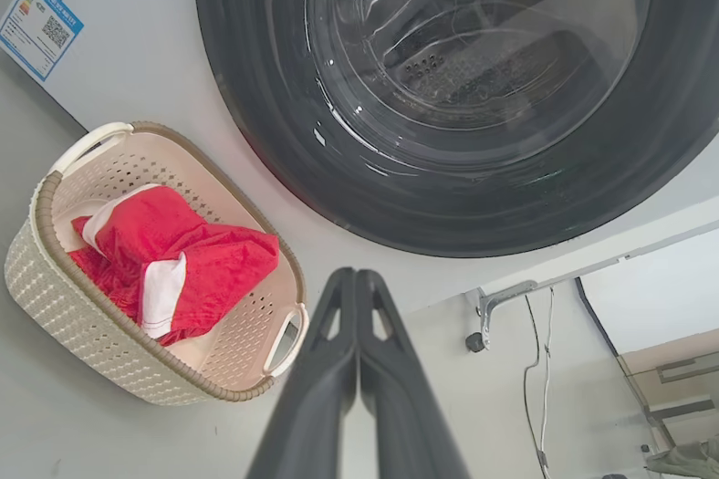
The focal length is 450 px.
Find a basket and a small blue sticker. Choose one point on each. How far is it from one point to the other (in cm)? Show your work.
Basket: pixel (216, 366), depth ≈ 46.7 cm
Small blue sticker: pixel (42, 26), depth ≈ 44.8 cm
Offset across the image ≈ 39.7 cm
Depth offset = 46.7 − 44.8 = 1.9 cm
Straight-line distance = √(offset across the image² + depth offset²) = √(39.7² + 1.9²) = 39.7 cm
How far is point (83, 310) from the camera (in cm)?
32.8
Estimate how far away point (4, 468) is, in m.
0.366
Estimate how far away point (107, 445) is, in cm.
45.1
